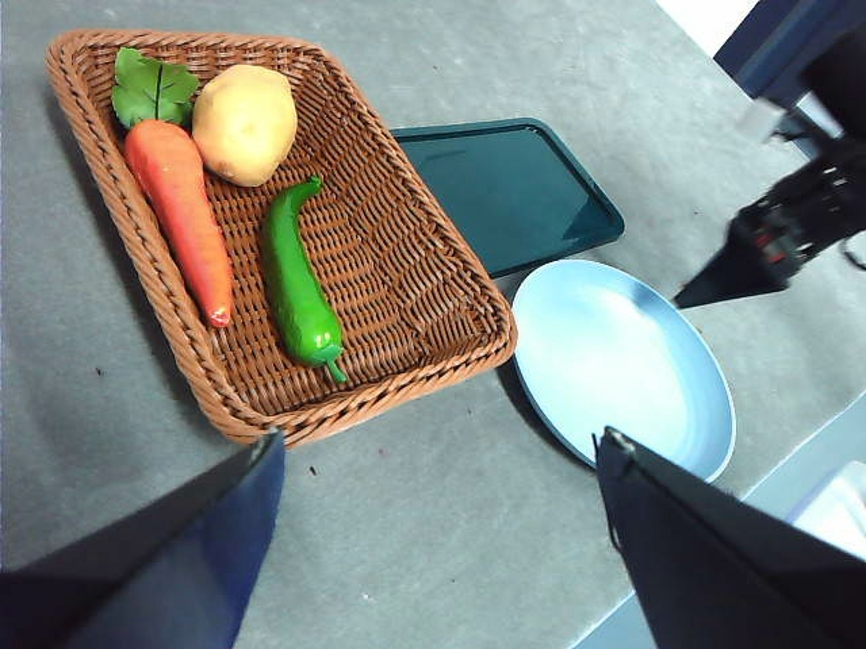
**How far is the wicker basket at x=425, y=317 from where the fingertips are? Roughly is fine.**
28cm

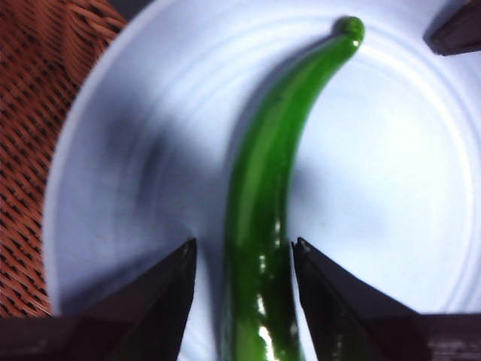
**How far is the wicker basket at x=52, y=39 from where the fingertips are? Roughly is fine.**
16cm

